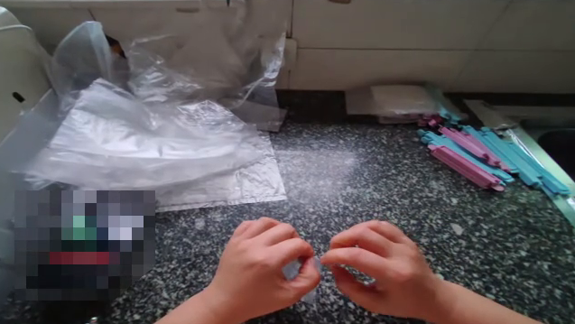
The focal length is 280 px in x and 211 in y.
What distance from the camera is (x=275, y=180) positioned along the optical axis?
41.8 centimetres

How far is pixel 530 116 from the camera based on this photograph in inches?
22.27

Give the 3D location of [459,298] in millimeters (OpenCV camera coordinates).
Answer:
(146, 155, 232)

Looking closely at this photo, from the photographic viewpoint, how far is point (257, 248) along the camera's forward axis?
22.7 centimetres

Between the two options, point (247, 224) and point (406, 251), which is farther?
point (247, 224)

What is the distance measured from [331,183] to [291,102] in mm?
275

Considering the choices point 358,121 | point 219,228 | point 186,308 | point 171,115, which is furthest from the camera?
point 358,121

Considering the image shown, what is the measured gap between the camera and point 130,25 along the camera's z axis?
0.486m

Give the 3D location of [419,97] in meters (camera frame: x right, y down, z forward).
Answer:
(0.238, -0.153, 0.549)

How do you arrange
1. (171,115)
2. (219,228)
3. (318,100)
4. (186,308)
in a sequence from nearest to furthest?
1. (186,308)
2. (219,228)
3. (171,115)
4. (318,100)

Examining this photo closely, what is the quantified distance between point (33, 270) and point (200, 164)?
0.252 meters

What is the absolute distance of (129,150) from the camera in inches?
13.14

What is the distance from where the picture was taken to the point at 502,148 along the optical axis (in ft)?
1.564

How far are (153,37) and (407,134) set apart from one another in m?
0.462

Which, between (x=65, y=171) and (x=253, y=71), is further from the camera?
(x=253, y=71)

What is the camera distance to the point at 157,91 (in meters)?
0.466

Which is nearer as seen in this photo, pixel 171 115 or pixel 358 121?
pixel 171 115

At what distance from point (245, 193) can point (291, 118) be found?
235 mm

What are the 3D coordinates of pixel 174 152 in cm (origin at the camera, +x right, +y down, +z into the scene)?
(-14.6, -1.6, 36.4)

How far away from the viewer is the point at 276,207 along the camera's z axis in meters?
0.379

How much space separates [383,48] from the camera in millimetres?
554

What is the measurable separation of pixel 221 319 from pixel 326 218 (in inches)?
7.92

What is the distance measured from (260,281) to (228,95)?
17.39 inches
